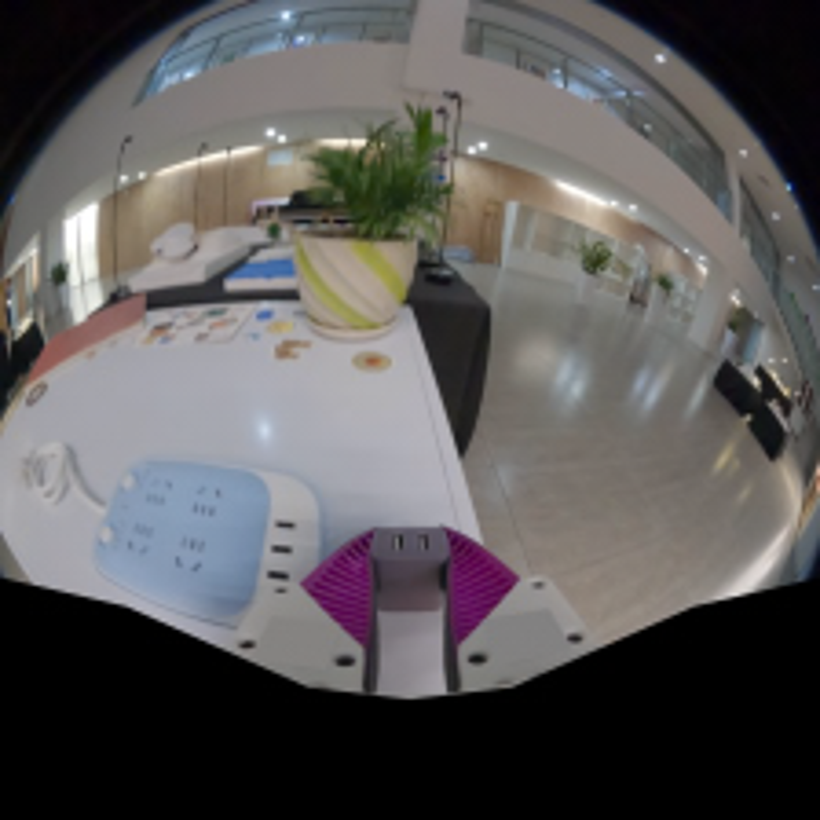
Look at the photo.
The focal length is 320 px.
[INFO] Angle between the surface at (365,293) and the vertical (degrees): 11°
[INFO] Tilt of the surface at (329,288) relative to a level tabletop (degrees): 80°
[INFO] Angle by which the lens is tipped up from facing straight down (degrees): 53°
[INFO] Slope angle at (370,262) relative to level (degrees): 83°
